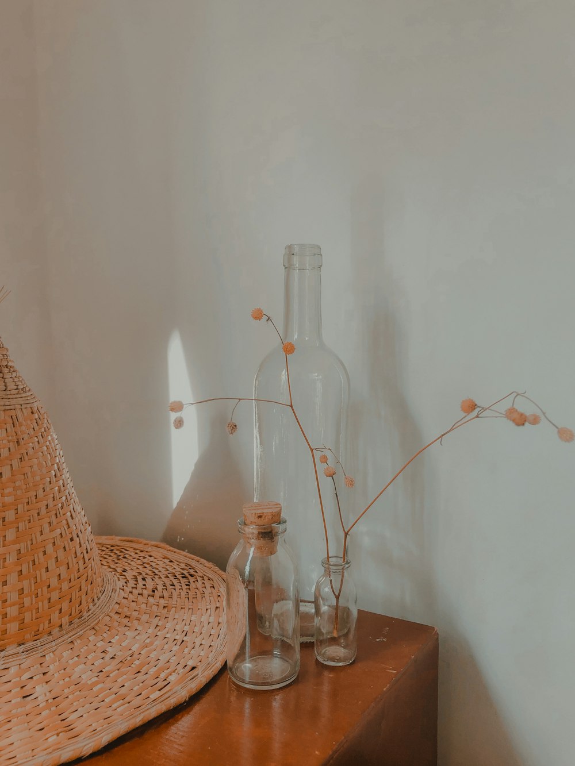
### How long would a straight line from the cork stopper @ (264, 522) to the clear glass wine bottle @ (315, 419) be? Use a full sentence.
The real-world distance between the cork stopper @ (264, 522) and the clear glass wine bottle @ (315, 419) is approximately 10.6 centimeters.

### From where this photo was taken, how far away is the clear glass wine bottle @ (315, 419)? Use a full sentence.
The distance between the lens and the clear glass wine bottle @ (315, 419) is 68.6 centimeters.

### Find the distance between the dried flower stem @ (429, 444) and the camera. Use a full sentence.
Relative to the camera, the dried flower stem @ (429, 444) sits at a depth of 63.9 centimeters.

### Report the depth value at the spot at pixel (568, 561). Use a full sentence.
In this image, the depth of the spot at pixel (568, 561) is roughly 64.7 centimeters.

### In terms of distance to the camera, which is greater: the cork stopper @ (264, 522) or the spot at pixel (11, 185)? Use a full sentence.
Of the cork stopper @ (264, 522) and the spot at pixel (11, 185), the one with the larger depth is the spot at pixel (11, 185).

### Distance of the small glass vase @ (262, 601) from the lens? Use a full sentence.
The distance from the camera to the small glass vase @ (262, 601) is 63.3 centimeters.

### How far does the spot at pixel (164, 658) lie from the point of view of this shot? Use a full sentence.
Looking through the camera, the spot at pixel (164, 658) is about 61.6 centimeters away.

